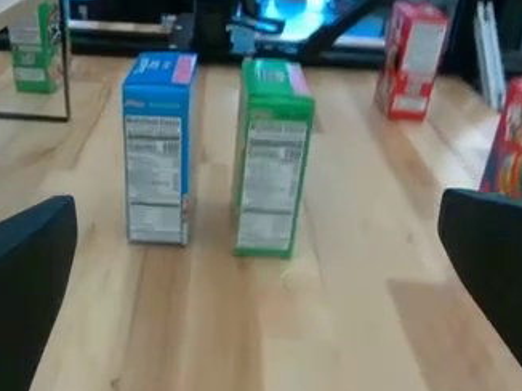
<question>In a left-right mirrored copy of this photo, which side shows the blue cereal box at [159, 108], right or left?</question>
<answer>right</answer>
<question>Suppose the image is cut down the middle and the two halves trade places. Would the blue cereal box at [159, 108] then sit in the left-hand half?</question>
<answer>no</answer>
